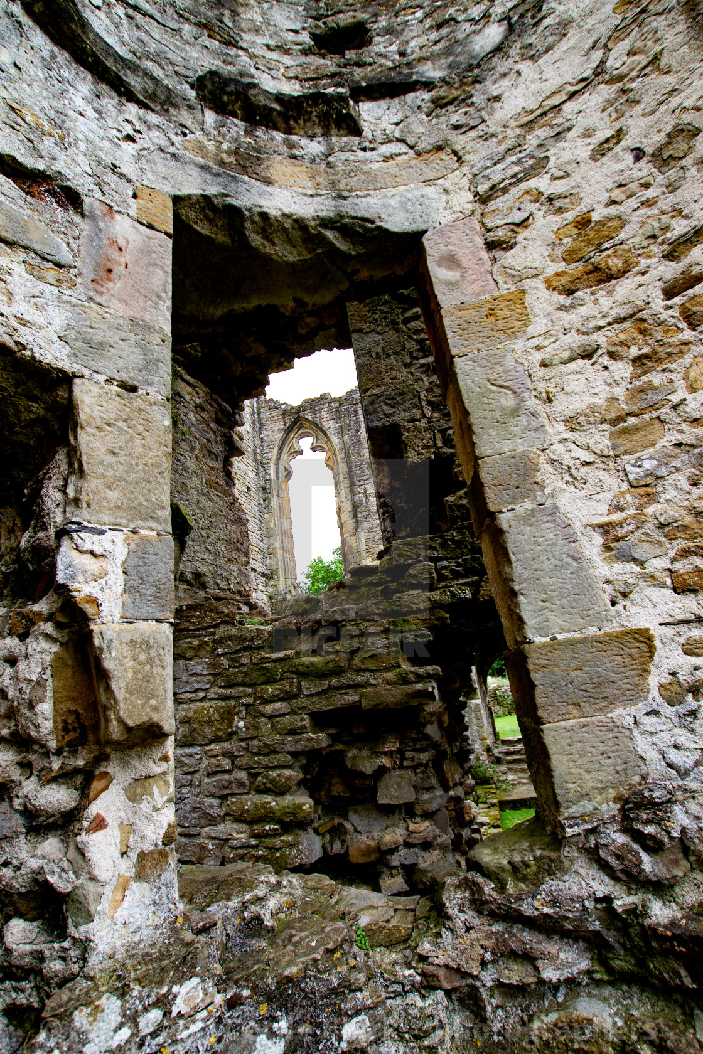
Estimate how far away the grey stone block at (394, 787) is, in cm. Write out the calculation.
Endpoints: (377, 791), (415, 791)
Actual span ≈ 22.9 cm
Span in the image = 415 - 377 = 38 px
Focal length ≈ 500 px
Distance from the camera = focal length * actual span / span in the image = 500 * 22.9 / 38 = 301.3 cm
